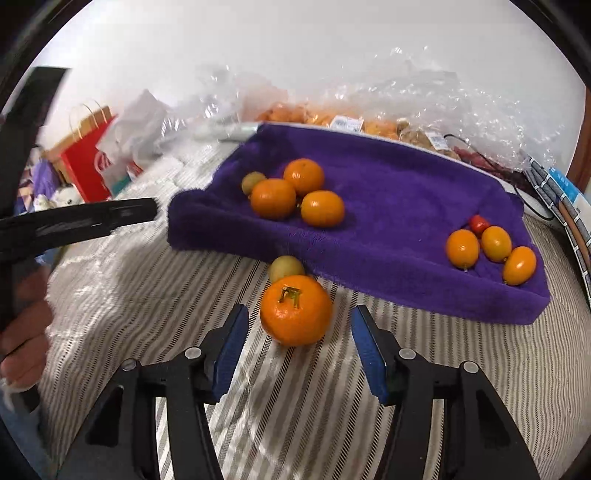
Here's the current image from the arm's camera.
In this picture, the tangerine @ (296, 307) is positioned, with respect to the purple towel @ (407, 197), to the left.
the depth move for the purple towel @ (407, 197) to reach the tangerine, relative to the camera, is closer
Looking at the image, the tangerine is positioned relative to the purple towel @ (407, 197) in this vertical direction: down.
